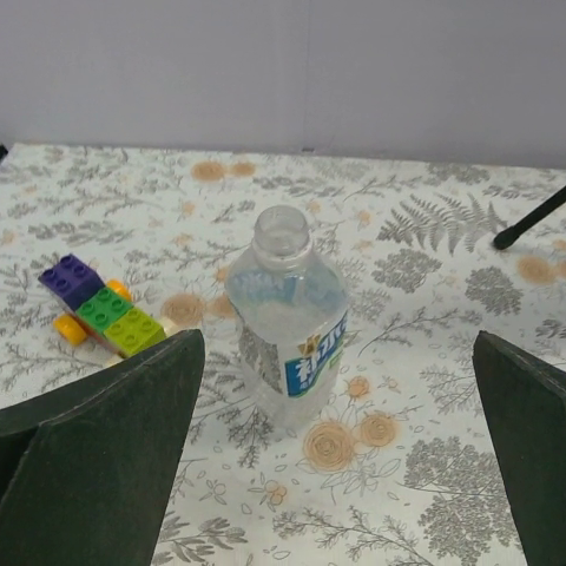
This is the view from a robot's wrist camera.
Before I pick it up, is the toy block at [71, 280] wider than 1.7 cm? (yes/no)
yes
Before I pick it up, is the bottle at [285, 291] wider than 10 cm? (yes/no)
no
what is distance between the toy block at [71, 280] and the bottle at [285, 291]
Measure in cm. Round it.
21
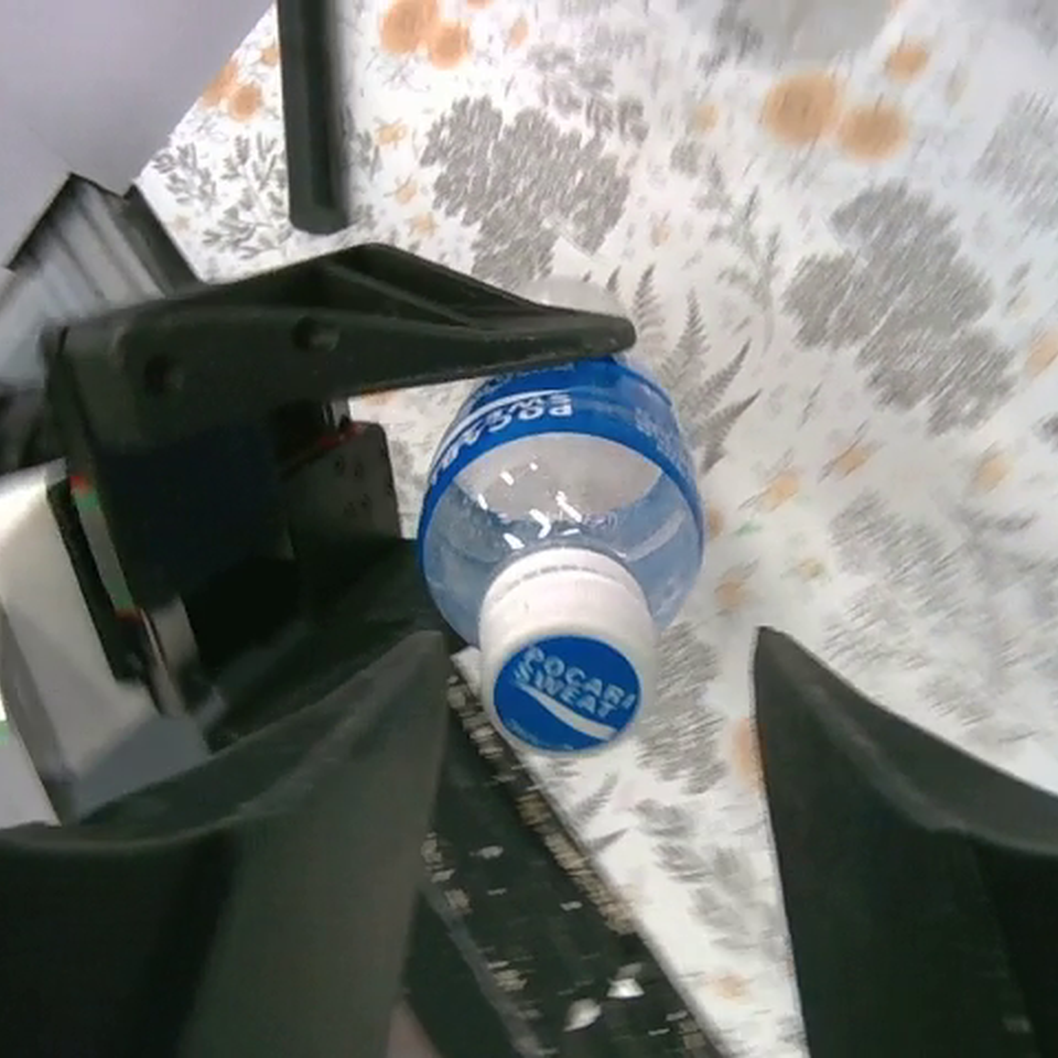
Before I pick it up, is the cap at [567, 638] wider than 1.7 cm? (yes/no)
yes
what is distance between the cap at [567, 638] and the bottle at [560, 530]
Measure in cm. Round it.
3
